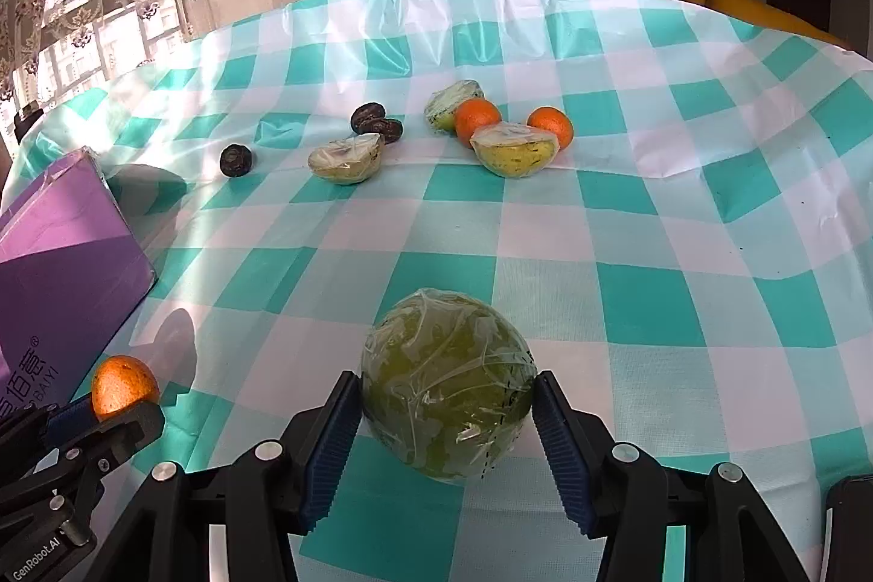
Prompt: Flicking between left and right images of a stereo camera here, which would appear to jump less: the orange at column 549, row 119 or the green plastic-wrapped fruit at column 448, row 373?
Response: The orange

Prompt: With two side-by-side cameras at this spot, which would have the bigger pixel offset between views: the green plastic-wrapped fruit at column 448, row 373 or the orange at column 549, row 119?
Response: The green plastic-wrapped fruit

